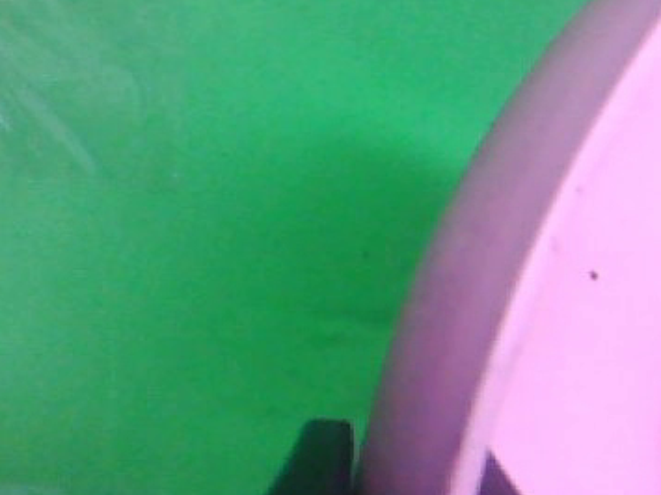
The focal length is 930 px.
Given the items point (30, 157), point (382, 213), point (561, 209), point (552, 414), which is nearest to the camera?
point (561, 209)

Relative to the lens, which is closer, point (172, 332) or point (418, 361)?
point (418, 361)

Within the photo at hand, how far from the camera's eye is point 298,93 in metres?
0.278

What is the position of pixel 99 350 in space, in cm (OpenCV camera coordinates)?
(-6.1, 2.8, 25.4)

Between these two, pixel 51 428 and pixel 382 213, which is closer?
pixel 51 428

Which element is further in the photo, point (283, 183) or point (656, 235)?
point (283, 183)

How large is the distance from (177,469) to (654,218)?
16.7 cm

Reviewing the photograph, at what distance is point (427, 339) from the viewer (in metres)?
0.097

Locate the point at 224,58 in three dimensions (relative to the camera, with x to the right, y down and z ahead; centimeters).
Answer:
(-3.0, -5.3, 26.3)

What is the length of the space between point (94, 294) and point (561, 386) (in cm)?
15.0

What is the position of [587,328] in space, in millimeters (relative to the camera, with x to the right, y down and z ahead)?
(39, 12, 141)

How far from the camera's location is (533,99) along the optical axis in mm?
103

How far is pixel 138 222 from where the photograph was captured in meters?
0.257

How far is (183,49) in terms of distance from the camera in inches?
10.12

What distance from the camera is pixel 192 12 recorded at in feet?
0.842

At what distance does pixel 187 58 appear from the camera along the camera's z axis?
0.847ft

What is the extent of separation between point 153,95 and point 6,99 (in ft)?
0.122

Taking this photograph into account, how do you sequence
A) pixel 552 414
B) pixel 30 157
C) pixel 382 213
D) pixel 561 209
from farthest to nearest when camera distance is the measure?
1. pixel 382 213
2. pixel 30 157
3. pixel 552 414
4. pixel 561 209

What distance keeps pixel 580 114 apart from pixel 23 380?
0.189 m

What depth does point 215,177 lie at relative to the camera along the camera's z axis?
26.8 centimetres

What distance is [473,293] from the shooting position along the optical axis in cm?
9.4

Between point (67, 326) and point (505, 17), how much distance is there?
180mm

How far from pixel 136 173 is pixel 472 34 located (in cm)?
12.7
